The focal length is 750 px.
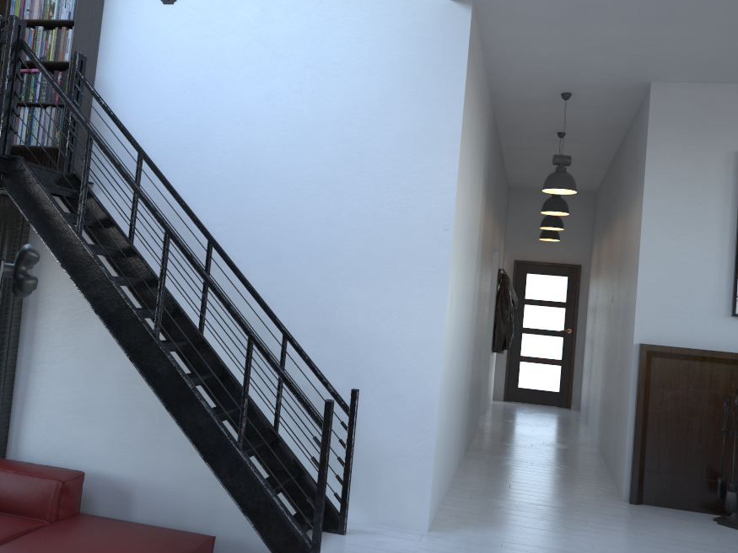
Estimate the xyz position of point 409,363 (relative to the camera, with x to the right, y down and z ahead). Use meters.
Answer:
(0.25, 0.54, 4.64)

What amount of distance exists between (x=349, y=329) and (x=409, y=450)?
2.72 ft

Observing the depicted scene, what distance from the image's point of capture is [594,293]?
10.2m

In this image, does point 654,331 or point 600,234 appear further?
point 600,234

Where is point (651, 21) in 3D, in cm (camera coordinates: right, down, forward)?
(182, -164, 476)

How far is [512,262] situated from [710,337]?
6.02 metres

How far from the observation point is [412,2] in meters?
4.75

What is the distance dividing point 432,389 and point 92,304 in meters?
2.05

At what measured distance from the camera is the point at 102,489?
199 inches

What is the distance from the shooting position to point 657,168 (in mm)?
5913

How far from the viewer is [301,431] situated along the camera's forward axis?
4.77 metres

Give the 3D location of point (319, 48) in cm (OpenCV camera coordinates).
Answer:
(-33, -150, 487)

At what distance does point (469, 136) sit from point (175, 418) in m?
2.68

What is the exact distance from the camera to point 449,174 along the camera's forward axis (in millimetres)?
4644

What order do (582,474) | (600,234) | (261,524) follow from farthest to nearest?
(600,234)
(582,474)
(261,524)

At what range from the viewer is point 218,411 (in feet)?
13.8

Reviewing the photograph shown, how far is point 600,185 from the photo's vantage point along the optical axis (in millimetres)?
10621

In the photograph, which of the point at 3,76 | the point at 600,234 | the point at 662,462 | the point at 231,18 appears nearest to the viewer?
the point at 3,76

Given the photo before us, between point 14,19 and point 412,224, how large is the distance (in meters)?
2.65

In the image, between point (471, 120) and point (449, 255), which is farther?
point (471, 120)

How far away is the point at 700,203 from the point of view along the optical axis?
5.83m

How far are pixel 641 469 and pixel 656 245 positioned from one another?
5.68ft
